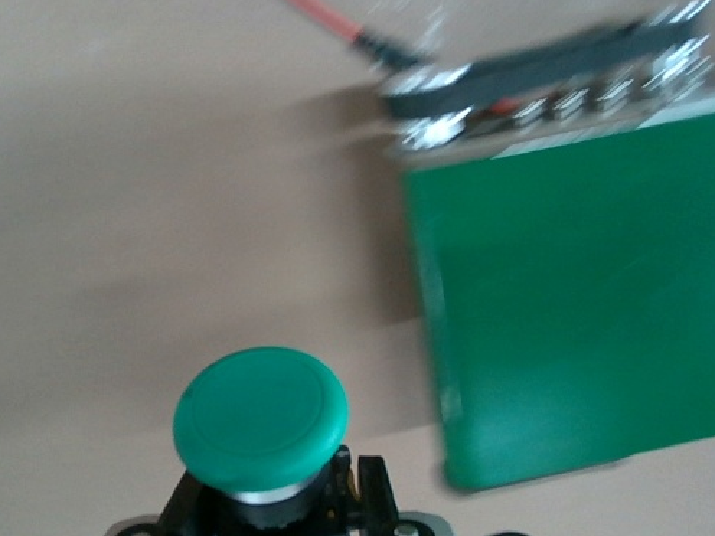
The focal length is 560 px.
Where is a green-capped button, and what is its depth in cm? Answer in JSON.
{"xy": [260, 420], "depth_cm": 12.2}
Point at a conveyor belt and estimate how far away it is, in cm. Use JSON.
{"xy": [594, 314], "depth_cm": 21.0}
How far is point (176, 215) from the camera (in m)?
0.248
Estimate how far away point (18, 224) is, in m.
0.243
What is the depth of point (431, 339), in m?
0.214
